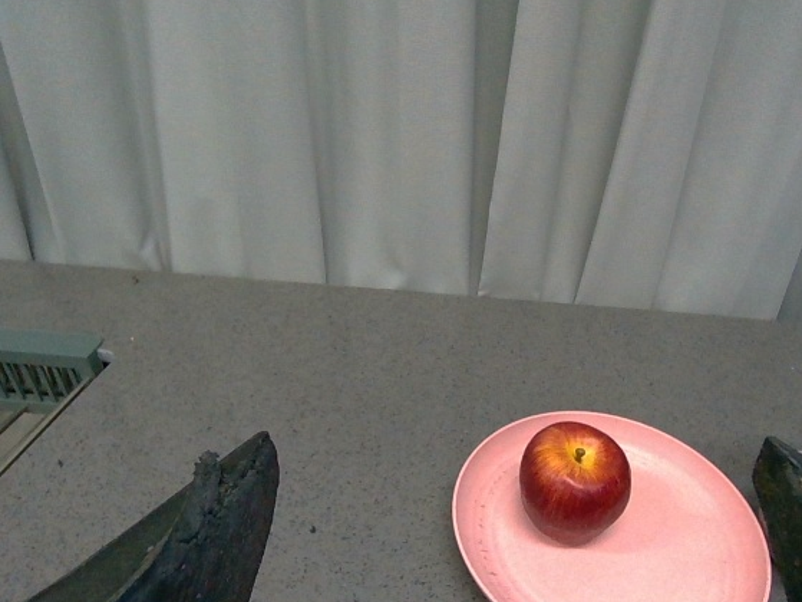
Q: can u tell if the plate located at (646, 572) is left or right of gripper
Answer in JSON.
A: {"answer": "right"}
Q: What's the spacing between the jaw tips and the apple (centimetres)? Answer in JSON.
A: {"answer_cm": 29.9}
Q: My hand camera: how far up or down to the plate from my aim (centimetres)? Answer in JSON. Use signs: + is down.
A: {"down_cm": 27.3}
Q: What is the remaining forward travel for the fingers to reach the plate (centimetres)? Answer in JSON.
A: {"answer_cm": 19.3}
